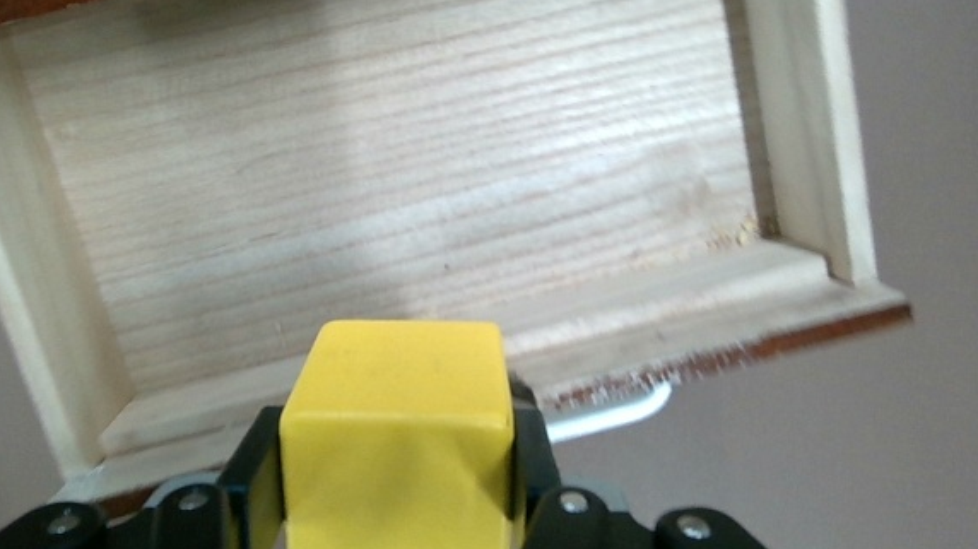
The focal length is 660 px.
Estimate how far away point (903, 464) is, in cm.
43.9
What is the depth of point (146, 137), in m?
0.276
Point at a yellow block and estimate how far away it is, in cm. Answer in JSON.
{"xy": [397, 419], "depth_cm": 13.4}
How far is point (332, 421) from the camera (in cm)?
13.4
